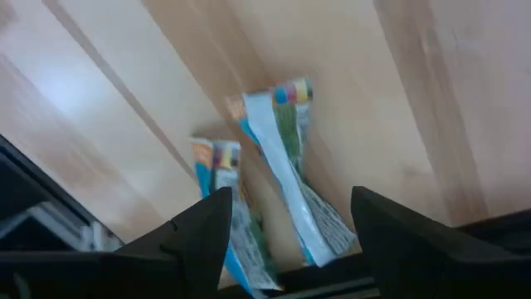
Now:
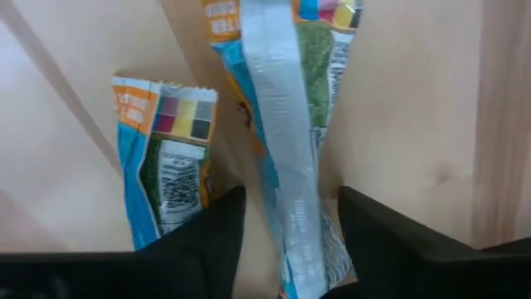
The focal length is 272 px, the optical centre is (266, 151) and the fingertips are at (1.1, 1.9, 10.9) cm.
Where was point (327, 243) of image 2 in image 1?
[326, 222]
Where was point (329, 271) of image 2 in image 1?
[330, 240]
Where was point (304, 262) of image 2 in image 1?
[311, 234]
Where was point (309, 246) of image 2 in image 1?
[310, 224]
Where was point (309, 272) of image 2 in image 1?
[314, 238]
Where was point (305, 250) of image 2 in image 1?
[308, 226]
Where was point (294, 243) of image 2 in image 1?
[300, 223]
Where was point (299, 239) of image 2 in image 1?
[303, 220]
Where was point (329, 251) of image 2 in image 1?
[329, 227]
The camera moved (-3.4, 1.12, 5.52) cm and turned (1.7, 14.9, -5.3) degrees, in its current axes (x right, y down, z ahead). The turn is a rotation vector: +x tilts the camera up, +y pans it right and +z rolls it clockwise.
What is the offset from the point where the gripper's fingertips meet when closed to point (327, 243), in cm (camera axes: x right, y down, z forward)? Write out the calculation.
Match in image 1: (326, 222)
Lens distortion: small
Without the rotation = (326, 222) rotated by (-1.7, -14.9, 5.3) degrees = (248, 231)
Disparity in x = 248 - 327 = -79 px
Pixels from centre = 248 - 266 = -18 px
Depth = (focal length * move right - pixels from centre * move ahead) / disparity = (272 * (-3.4) - (-18) * 5.52) / (-79) = (-924.8 - (-99.36)) / (-79) = -825.44 / (-79) = 10.4 cm
Right of the camera = (x - centre x) * depth / focal length = (327 - 266) * 10.4 / 272 = 2.3 cm
Down from the camera = (y - centre y) * depth / focal length = (243 - 151) * 10.4 / 272 = 3.5 cm
Offset = (right, down, depth) - fingertips = (2.3, 3.5, 10.4) - (1.1, 1.9, 10.9) = (1.2, 1.6, -0.5) cm
If I closed now, would that point be between the fingertips? maybe
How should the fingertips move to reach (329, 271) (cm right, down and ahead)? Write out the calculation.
Match in image 1: (330, 240)
Lens distortion: small
Without the rotation = (330, 240) rotated by (-1.7, -14.9, 5.3) degrees = (250, 249)
Disparity in x = 250 - 329 = -79 px
Pixels from centre = 250 - 266 = -16 px
Depth = (focal length * move right - pixels from centre * move ahead) / disparity = (272 * (-3.4) - (-16) * 5.52) / (-79) = (-924.8 - (-88.32)) / (-79) = -836.48 / (-79) = 10.6 cm
Right of the camera = (x - centre x) * depth / focal length = (329 - 266) * 10.6 / 272 = 2.5 cm
Down from the camera = (y - centre y) * depth / focal length = (271 - 151) * 10.6 / 272 = 4.7 cm
Offset = (right, down, depth) - fingertips = (2.5, 4.7, 10.6) - (1.1, 1.9, 10.9) = (1.4, 2.8, -0.3) cm
If I closed now, would that point be between the fingertips? no
